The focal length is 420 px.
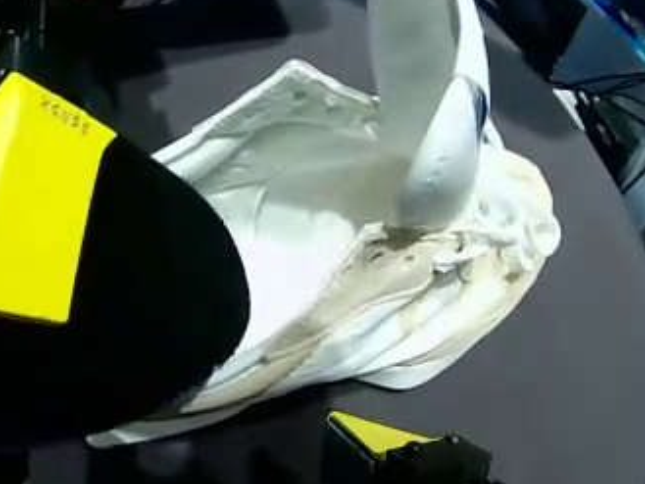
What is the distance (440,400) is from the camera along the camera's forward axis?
0.206 m

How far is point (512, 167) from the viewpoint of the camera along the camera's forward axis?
203 millimetres

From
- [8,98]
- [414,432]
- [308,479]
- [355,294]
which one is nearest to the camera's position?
[8,98]

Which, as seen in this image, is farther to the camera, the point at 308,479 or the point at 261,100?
the point at 308,479

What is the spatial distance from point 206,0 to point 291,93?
292 millimetres

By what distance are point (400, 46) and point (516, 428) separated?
0.209 metres

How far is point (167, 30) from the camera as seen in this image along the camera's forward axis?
0.304m

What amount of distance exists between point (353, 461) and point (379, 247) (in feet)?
0.177

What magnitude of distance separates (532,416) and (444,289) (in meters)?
0.129

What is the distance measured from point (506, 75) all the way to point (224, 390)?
0.408 m

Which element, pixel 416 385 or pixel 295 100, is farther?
pixel 416 385

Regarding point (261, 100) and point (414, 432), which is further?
point (414, 432)

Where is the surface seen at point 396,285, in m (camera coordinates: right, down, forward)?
(0.023, 0.012, 0.122)

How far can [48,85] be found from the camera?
0.056 meters

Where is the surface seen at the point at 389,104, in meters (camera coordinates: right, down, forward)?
(0.025, -0.047, 0.139)

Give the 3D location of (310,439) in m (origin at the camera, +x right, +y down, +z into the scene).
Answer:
(-0.001, 0.093, 0.183)

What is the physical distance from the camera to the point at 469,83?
0.260ft

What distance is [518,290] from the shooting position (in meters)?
0.191

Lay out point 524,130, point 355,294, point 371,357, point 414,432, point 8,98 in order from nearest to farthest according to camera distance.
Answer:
point 8,98
point 355,294
point 371,357
point 414,432
point 524,130

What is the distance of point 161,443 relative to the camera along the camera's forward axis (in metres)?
0.165

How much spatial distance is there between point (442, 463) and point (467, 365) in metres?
0.158

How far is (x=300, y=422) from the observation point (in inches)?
7.31

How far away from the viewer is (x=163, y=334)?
0.081m
